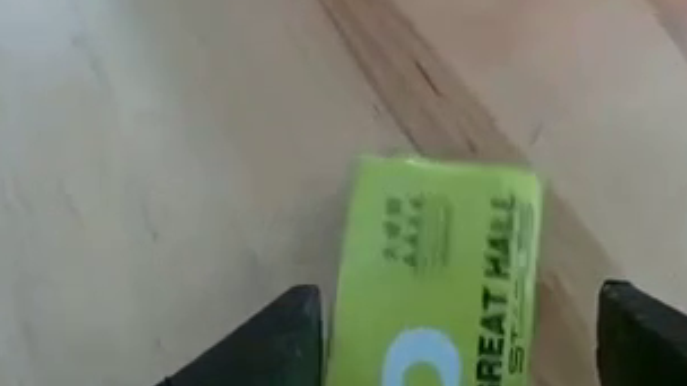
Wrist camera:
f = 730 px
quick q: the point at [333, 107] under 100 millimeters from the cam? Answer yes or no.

no

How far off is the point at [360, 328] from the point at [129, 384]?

49 millimeters

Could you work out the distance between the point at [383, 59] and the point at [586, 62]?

39 millimeters

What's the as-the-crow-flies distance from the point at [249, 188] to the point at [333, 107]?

22 millimeters

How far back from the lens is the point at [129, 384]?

131 millimeters

